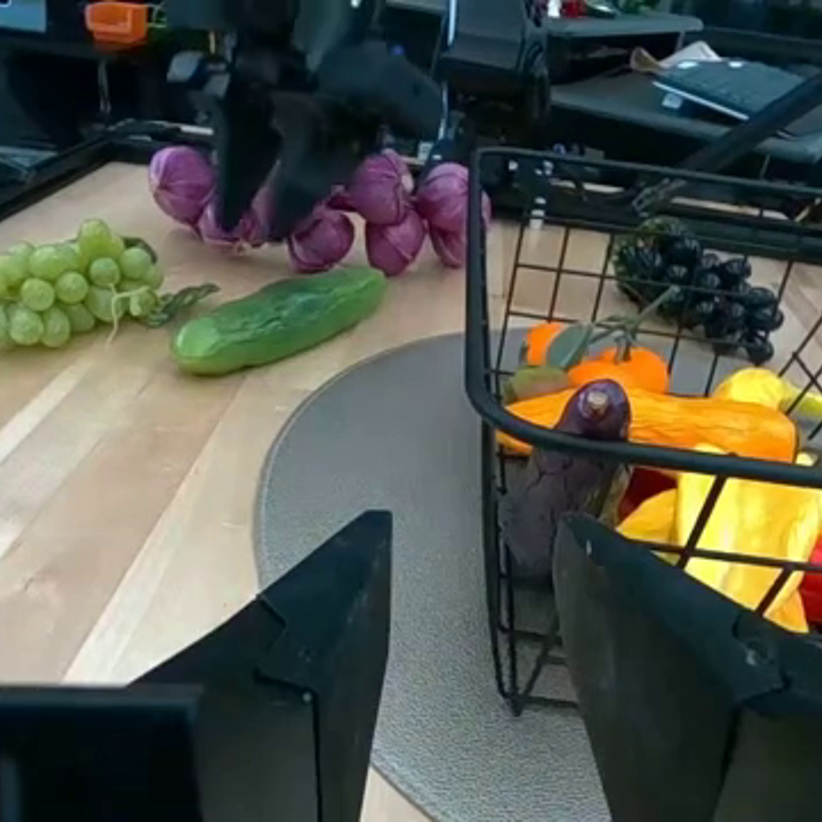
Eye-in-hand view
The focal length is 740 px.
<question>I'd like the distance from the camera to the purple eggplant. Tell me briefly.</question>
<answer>I'd say 264 millimeters.</answer>
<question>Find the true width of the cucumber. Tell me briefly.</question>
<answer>About 42 millimeters, judging by the image.</answer>
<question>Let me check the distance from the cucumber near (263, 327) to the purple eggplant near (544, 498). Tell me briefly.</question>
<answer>It comes to 223 millimeters.</answer>
